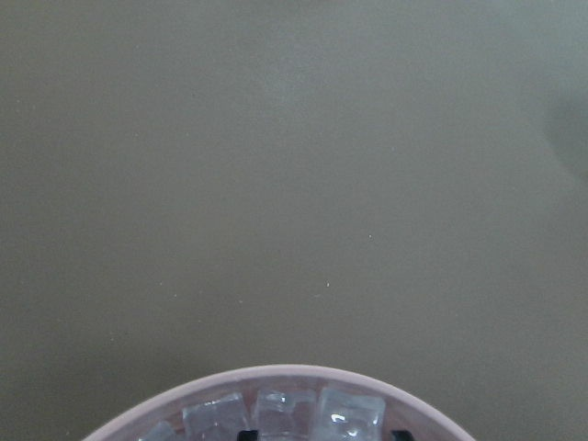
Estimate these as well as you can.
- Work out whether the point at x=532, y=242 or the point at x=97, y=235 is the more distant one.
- The point at x=532, y=242, by depth.
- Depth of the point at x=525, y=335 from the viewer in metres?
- Close to 0.264 metres.
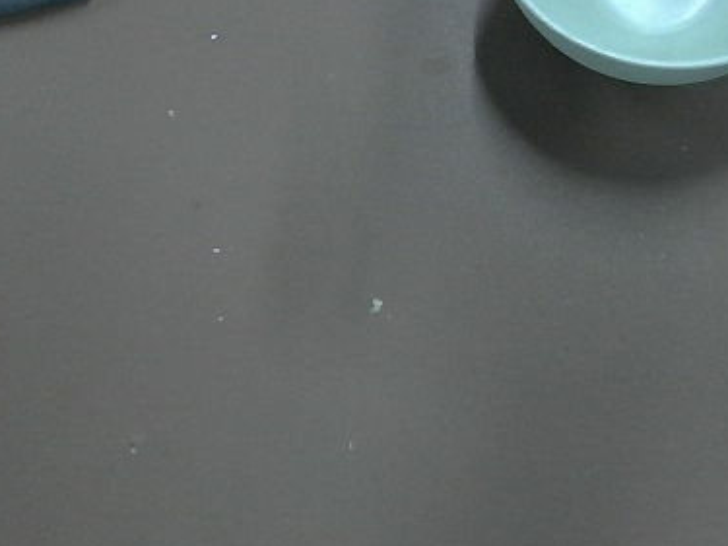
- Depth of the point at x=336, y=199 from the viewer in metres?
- Close to 0.362 metres.
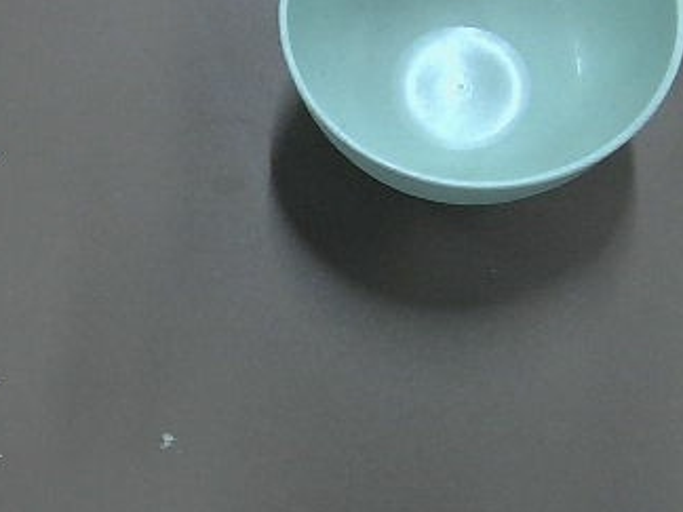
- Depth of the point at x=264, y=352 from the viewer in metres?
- Close to 0.356 metres.
